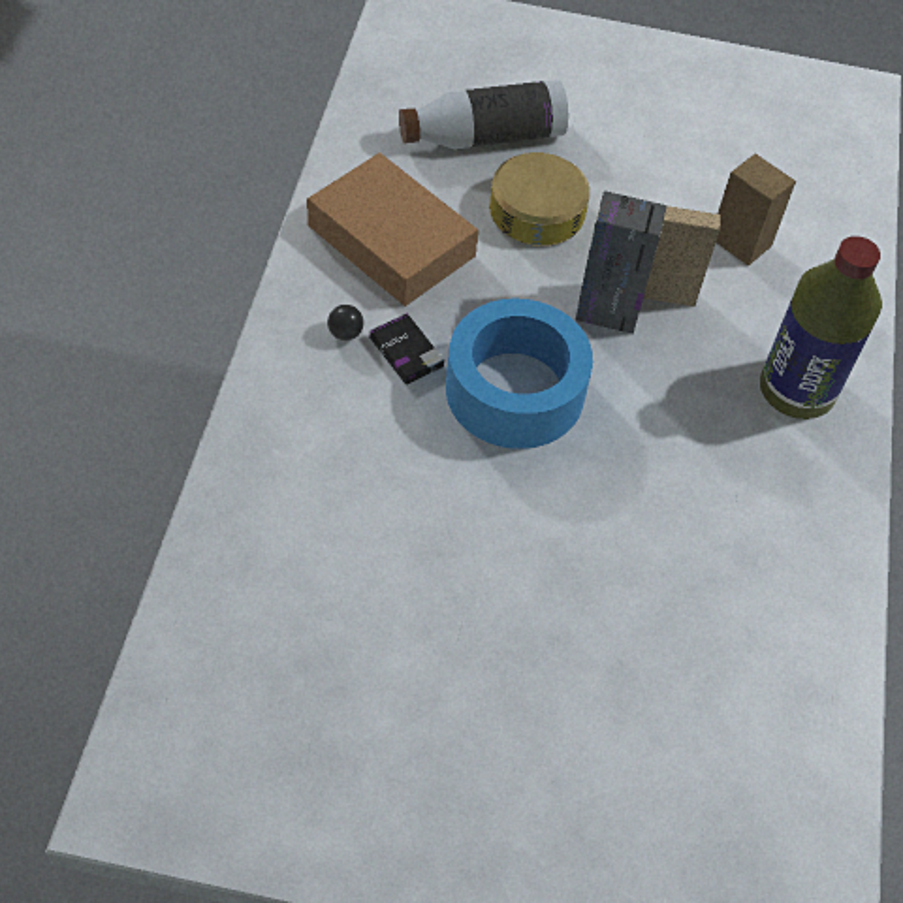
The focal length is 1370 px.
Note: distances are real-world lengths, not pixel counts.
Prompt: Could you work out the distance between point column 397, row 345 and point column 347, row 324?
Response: 4.4 centimeters.

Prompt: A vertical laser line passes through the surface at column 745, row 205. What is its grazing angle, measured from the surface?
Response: 0°.

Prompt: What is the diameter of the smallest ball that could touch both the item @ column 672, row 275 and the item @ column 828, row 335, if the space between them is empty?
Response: 8.0 centimeters.

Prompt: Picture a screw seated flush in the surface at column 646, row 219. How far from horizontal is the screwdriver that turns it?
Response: 90°.

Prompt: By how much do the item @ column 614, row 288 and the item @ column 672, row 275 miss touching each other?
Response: 0.5 centimeters.

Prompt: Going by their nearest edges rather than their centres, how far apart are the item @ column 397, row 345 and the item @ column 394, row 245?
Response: 1.4 centimeters.

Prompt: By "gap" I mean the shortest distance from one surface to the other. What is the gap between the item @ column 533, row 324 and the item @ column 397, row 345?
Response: 0.5 centimeters.

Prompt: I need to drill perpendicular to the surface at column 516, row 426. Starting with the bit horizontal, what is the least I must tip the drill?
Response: 0°.

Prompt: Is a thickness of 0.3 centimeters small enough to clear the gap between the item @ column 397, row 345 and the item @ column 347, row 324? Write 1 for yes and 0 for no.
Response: 1

